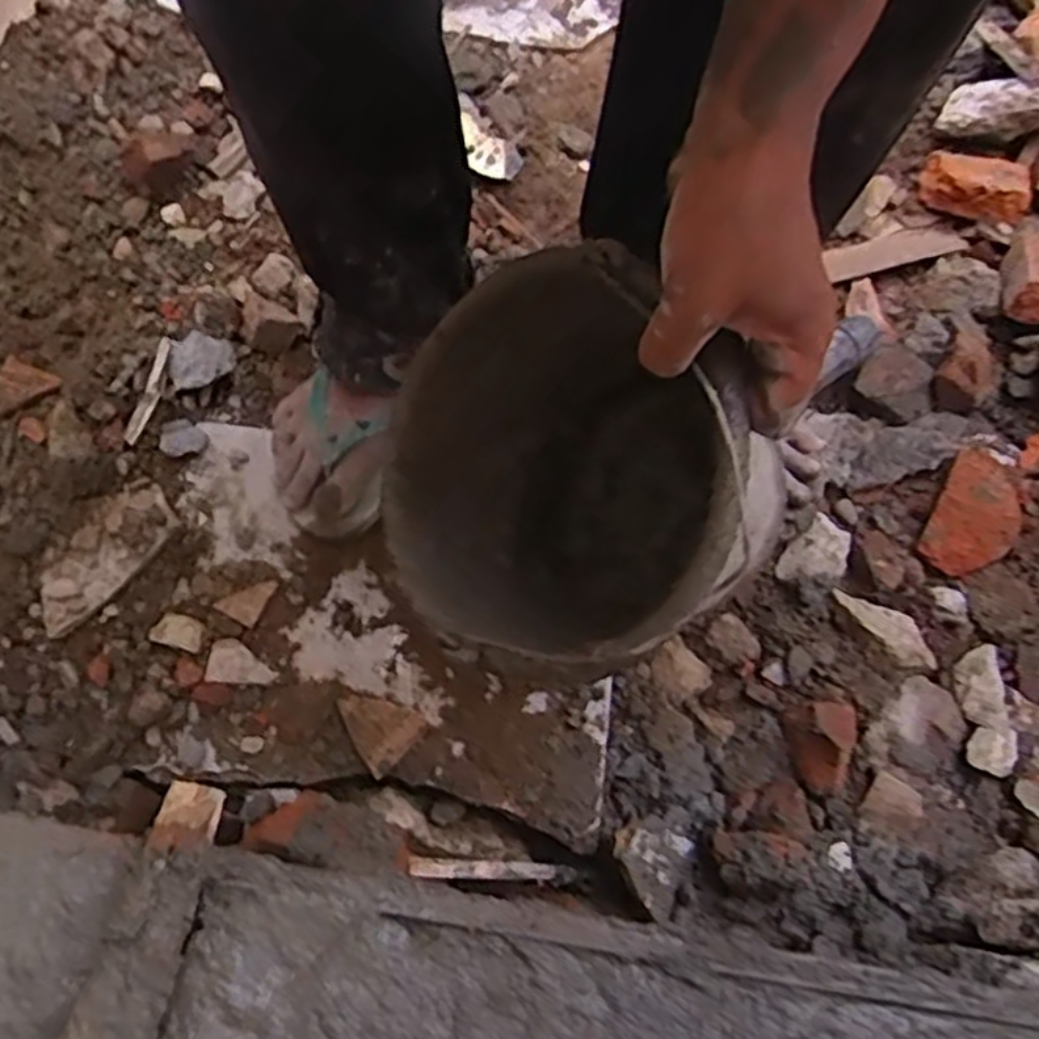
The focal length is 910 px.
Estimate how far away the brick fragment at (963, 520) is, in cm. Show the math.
Edge pixels: (1001, 458), (948, 576)
Physical size ≈ 11.5 cm
Size in pixels = √((1001 - 948)² + (576 - 458)²) = 129 px
Depth = focal length · physical size / size in pixels = 910 · 11.5 / 129 = 81.1 cm
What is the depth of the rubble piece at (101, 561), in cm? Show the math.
Edge pixels: (40, 616), (164, 496)
Physical size ≈ 14.4 cm
Size in pixels = √((164 - 40)² + (616 - 496)²) = 173 px
Depth = focal length · physical size / size in pixels = 910 · 14.4 / 173 = 75.7 cm
